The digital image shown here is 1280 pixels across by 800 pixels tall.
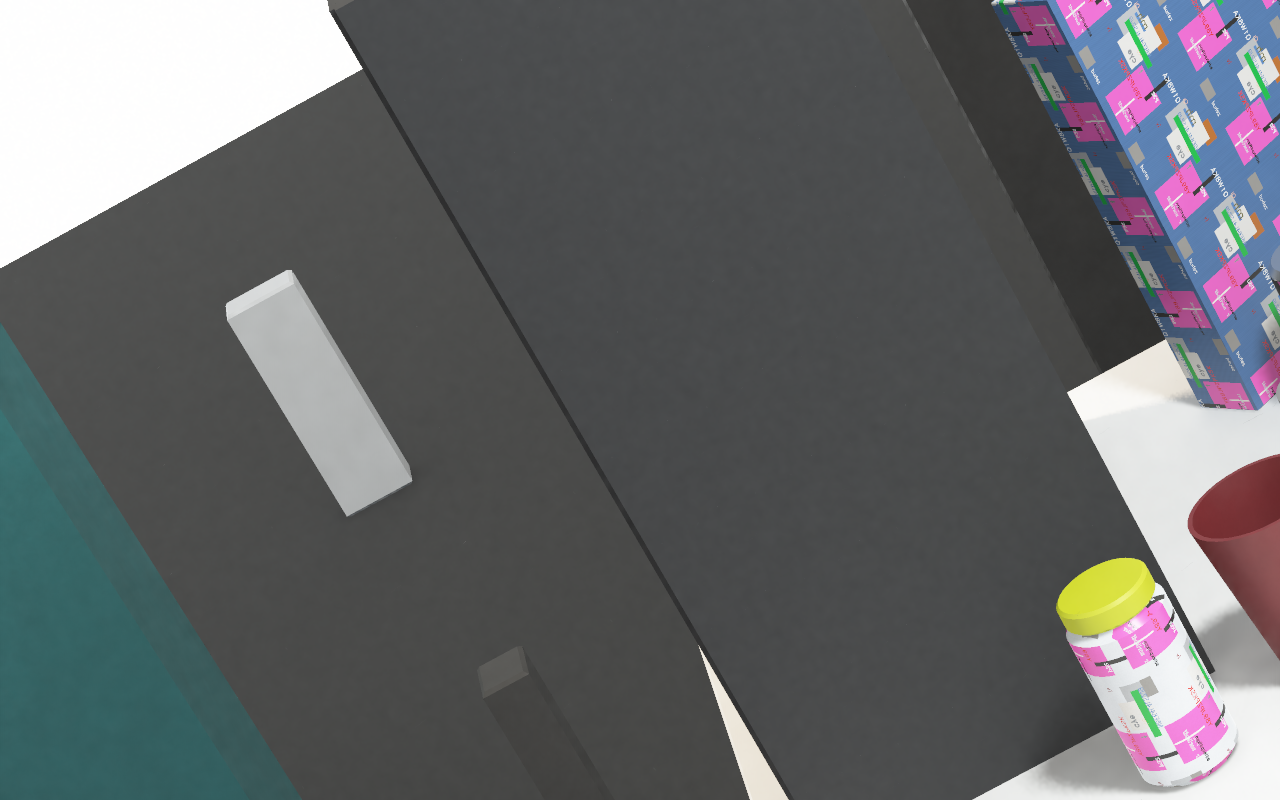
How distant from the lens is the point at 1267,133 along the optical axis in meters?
2.94

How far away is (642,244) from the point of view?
8.342ft

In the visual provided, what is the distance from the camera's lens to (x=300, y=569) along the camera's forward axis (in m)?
5.57

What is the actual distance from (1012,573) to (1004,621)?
30mm

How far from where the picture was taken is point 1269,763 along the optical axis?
2555 millimetres

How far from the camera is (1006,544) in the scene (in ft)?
8.63

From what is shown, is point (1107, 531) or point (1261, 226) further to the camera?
point (1261, 226)

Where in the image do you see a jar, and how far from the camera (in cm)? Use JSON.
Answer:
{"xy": [1147, 673], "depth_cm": 254.2}

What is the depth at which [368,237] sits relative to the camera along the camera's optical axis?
21.408 ft

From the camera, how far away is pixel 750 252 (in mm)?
2551

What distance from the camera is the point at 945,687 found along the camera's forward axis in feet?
8.72

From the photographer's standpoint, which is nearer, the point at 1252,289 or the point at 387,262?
the point at 1252,289

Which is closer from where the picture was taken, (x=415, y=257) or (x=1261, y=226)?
(x=1261, y=226)

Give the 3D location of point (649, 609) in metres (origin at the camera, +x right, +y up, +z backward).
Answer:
(0.010, -0.228, -4.965)

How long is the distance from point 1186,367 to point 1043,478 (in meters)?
0.38

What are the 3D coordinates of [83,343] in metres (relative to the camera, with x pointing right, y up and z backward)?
(-0.825, 0.084, -6.755)

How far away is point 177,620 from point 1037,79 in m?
1.61

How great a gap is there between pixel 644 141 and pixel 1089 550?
365 mm
